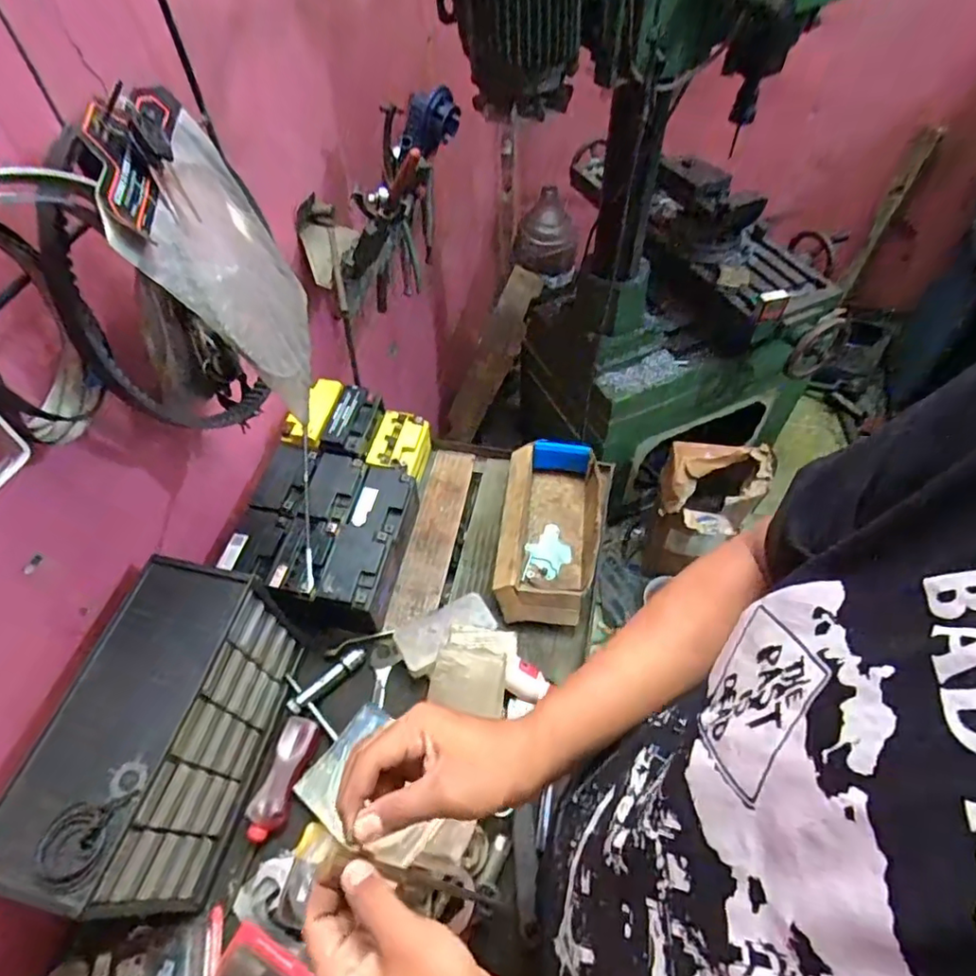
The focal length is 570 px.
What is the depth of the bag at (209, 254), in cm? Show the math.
Edges: (86, 108), (306, 421)
True size ≈ 34.1 cm
Apparent size = √((306 − 86)² + (421 − 108)²) = 383 px
Depth = focal length × true size ÷ apparent size = 570 × 34.1 ÷ 383 = 50.7 cm
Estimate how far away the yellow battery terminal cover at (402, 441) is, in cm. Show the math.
Edges: (409, 413), (391, 468)
True size ≈ 9.1 cm
Apparent size = √((409 − 391)² + (468 − 413)²) = 58 px
Depth = focal length × true size ÷ apparent size = 570 × 9.1 ÷ 58 = 89.4 cm
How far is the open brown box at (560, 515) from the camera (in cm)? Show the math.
Edges: (567, 444), (537, 624)
True size ≈ 26.9 cm
Apparent size = √((567 − 537)² + (624 − 444)²) = 182 px
Depth = focal length × true size ÷ apparent size = 570 × 26.9 ÷ 182 = 84.2 cm
